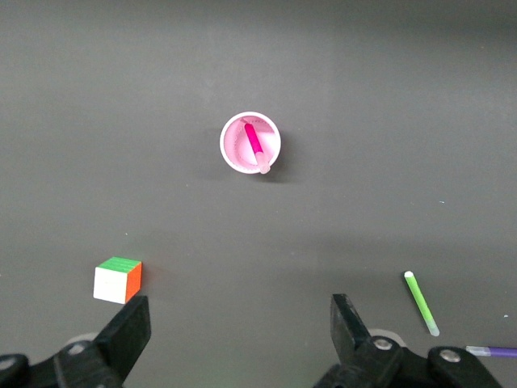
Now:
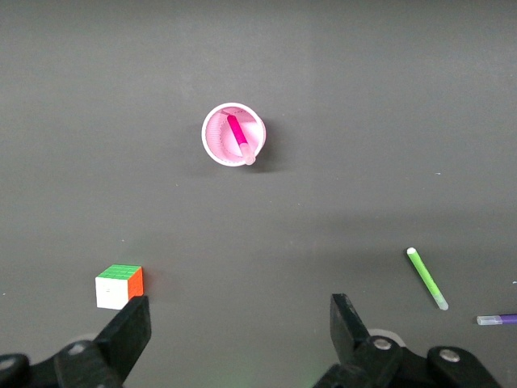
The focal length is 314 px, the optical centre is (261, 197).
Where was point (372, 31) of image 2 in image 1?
[393, 59]
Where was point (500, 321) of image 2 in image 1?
[488, 353]
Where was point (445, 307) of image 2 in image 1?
[436, 333]
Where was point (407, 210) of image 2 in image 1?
[409, 234]
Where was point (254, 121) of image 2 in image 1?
[272, 132]
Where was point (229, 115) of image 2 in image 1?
[247, 124]
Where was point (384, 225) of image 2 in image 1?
[385, 247]
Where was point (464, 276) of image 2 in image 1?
[457, 305]
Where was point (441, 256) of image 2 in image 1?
[437, 283]
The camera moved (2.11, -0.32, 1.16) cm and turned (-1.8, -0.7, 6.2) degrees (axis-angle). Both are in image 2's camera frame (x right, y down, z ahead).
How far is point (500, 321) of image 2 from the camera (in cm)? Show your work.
Match in image 1: (488, 353)
Lens distortion: small
Without the rotation = (488, 353) rotated by (1.8, 0.7, -6.2) degrees = (506, 317)
Parallax in x = 506 − 500 = 6 px, too small to triangulate
Estimated depth ≈ 55.2 cm
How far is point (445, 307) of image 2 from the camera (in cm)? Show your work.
Match in image 1: (436, 333)
Lens distortion: small
Without the rotation = (436, 333) rotated by (1.8, 0.7, -6.2) degrees = (452, 303)
Parallax in x = 452 − 445 = 7 px, too small to triangulate
Estimated depth ≈ 56.0 cm
